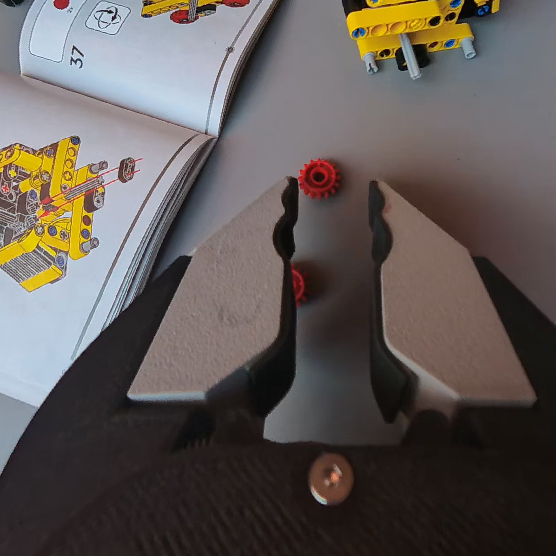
(1) Which sits further from the lens, point (160, 139) or point (391, 382)? Answer in JSON.
Solution: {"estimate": "point (160, 139)"}
(2) Okay, point (13, 246) versus point (100, 371): which one's closer to the camera? Answer in JSON.
Solution: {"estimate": "point (100, 371)"}
(3) Estimate how far from the lens point (88, 131) is. Answer in millimeters. Answer in JSON.
Solution: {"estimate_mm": 157}
(4) How far does the camera sit from point (210, 231)? Answer in millimeters. Answer in JSON.
Solution: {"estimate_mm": 163}
